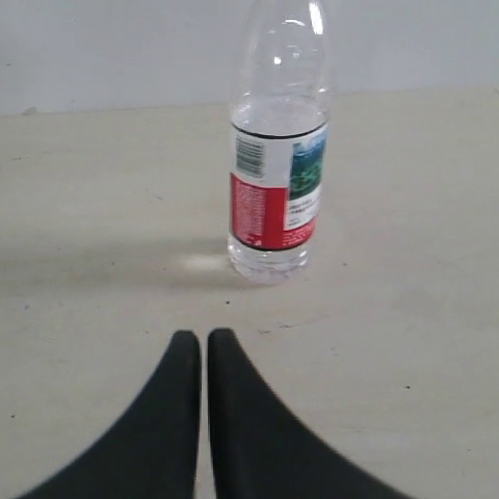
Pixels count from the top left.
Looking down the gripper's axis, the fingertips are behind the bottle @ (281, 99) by nine inches.
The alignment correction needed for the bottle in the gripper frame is two inches right and one inch up.
